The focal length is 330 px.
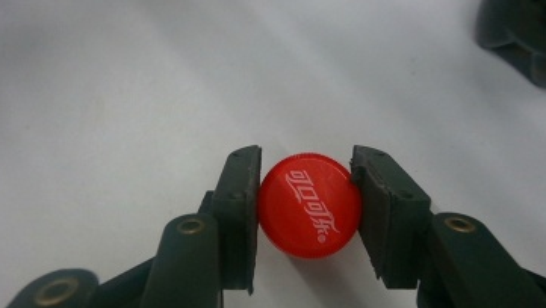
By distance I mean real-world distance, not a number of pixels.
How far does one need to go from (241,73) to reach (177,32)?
0.129 feet

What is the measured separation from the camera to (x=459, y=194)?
0.111 meters

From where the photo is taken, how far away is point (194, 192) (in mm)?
125

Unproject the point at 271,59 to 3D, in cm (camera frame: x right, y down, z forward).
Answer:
(-0.1, -4.0, 13.9)

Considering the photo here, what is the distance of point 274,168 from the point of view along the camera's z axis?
88 mm

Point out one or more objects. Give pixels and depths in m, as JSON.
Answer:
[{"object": "red cap", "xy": [309, 204], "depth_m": 0.085}]

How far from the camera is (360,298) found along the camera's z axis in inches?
4.14

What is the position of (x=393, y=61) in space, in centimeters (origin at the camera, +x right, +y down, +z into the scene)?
(4.8, -3.7, 13.0)

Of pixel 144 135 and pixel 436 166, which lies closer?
pixel 436 166

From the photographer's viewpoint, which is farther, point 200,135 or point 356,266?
point 200,135

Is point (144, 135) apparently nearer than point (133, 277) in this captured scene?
No

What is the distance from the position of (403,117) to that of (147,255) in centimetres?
10.7

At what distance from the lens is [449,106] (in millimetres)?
121

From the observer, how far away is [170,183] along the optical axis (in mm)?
128

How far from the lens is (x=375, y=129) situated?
12.2 cm

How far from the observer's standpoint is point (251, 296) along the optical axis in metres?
0.110

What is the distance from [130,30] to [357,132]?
11.6 cm

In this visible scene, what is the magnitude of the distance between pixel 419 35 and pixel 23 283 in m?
0.181
